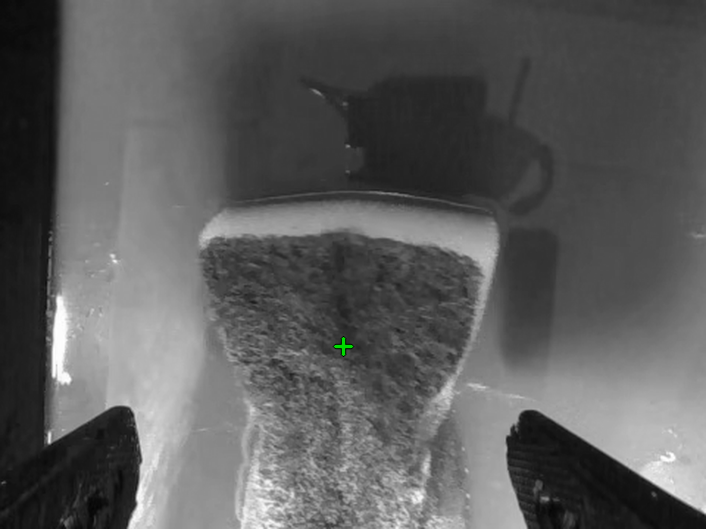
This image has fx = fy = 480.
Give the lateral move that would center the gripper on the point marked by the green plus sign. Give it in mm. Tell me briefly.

4mm to the right or so.

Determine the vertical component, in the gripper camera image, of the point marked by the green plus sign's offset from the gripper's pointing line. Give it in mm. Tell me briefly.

Looks like 22mm up.

